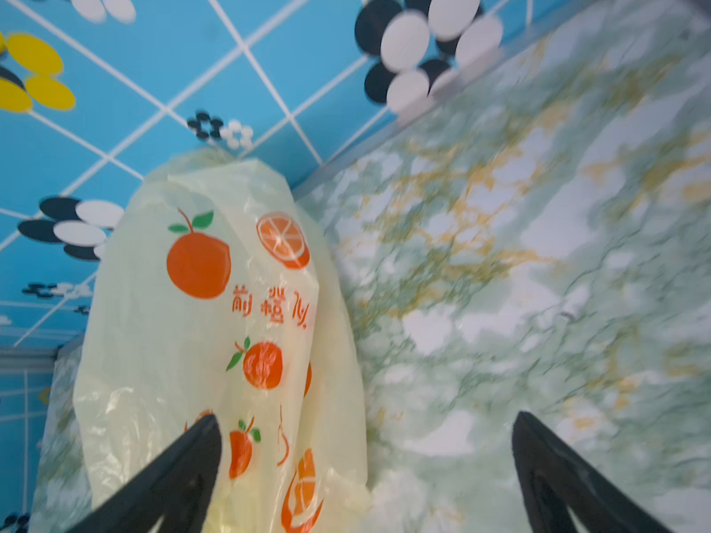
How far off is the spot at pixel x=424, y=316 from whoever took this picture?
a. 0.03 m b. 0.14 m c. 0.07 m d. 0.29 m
d.
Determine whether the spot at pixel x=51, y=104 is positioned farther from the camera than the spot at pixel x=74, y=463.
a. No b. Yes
a.
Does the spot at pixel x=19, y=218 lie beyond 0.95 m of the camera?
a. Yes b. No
b.
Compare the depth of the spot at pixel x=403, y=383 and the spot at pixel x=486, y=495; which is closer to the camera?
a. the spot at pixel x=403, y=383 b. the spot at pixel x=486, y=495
b.
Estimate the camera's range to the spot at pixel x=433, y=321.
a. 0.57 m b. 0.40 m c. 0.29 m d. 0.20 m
c.
